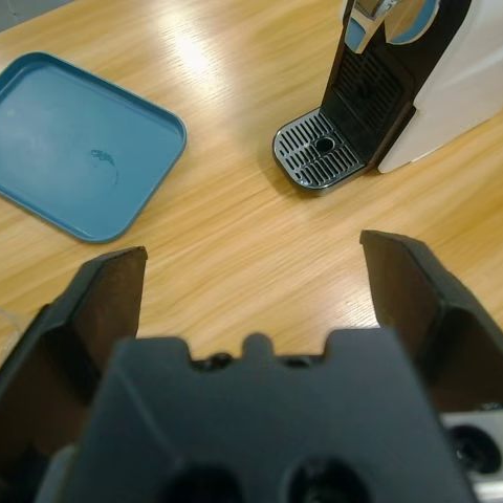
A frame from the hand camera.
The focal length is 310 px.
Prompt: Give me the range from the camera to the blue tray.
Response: ~34 cm

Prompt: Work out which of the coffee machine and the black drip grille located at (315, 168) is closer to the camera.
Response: the coffee machine

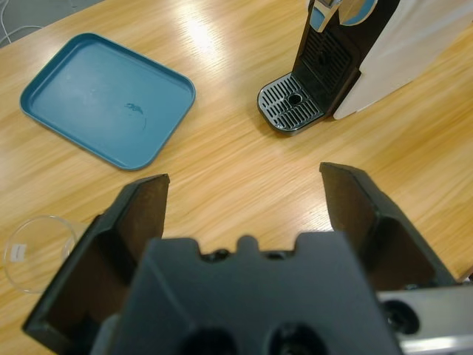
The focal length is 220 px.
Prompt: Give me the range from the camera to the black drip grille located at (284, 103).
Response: ~32 cm

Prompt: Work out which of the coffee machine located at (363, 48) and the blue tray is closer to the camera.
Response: the coffee machine

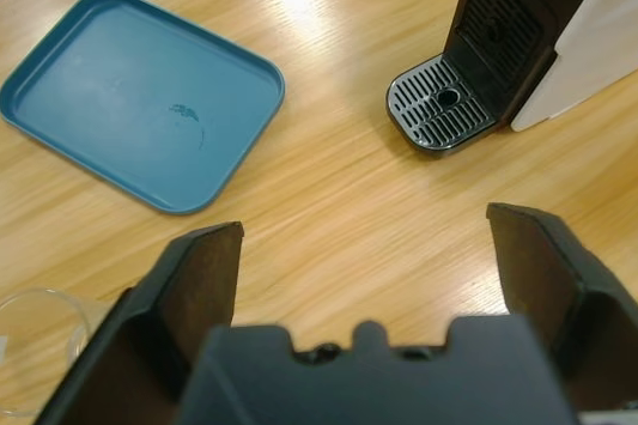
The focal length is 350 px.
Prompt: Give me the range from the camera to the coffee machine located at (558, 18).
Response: ~21 cm

